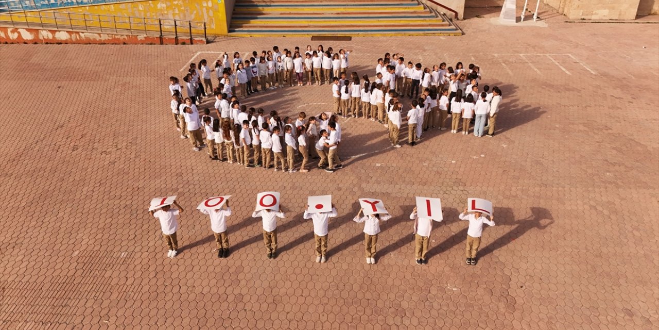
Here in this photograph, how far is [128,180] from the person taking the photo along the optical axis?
11.4 m

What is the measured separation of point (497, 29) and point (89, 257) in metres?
24.0

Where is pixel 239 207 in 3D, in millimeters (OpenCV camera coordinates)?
(-2259, 1049, 10359)

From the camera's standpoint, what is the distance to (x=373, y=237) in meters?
8.40

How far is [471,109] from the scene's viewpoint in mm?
12922

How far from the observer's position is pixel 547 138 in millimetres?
13305

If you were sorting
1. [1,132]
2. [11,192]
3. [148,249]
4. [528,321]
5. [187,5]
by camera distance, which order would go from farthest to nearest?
[187,5], [1,132], [11,192], [148,249], [528,321]

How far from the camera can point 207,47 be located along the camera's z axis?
21.4 meters

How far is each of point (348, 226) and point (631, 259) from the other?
19.9 ft

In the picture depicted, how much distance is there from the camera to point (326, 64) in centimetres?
1669

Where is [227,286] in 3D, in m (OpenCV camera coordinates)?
(-2.03, 2.41, 8.22)

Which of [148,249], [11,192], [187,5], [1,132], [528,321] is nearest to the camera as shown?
[528,321]

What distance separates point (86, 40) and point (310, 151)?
53.4 feet

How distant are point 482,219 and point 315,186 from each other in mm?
4499

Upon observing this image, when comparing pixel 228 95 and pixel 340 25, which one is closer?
pixel 228 95

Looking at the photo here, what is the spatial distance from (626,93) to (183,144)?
16.9 meters

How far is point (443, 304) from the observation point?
25.7 ft

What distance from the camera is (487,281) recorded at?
27.2ft

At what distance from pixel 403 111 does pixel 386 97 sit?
6.77 feet

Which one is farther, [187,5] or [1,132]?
[187,5]

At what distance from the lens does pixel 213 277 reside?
8430 mm

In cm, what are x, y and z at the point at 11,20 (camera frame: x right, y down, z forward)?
(-1658, -753, 2161)

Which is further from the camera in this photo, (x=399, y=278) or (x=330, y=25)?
(x=330, y=25)
